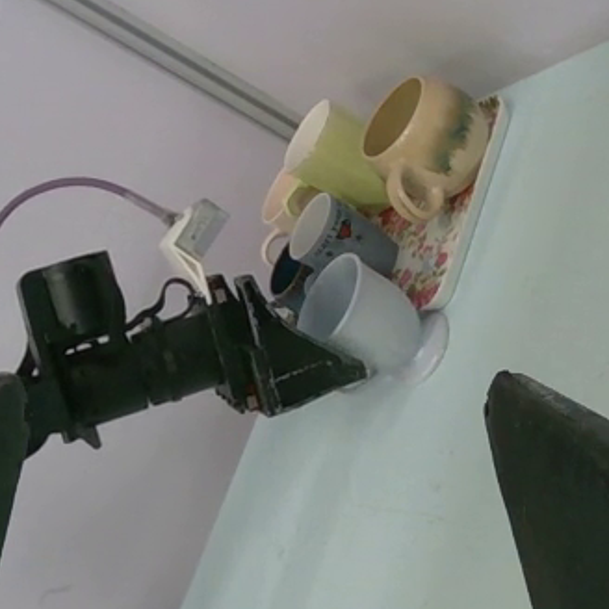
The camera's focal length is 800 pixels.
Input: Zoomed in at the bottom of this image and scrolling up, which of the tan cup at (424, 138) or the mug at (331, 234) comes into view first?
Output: The mug.
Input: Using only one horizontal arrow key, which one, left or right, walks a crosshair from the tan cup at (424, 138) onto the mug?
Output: Left.
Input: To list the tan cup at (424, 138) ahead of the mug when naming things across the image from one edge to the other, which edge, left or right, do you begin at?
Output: Right.
